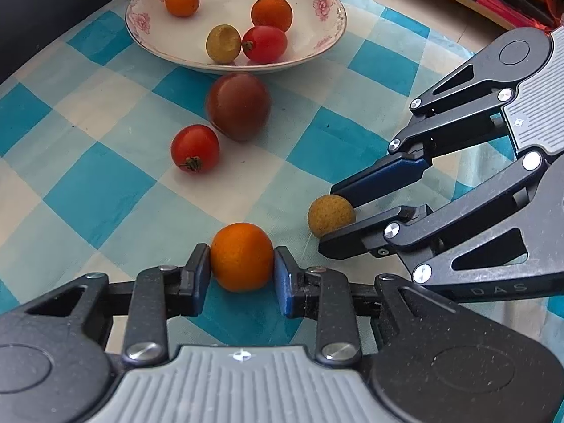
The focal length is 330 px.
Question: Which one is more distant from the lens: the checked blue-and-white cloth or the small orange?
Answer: checked blue-and-white cloth

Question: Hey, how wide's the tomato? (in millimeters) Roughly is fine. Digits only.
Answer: 29

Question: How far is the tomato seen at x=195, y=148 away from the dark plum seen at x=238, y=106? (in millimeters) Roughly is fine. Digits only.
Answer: 35

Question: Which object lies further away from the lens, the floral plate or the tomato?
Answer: floral plate

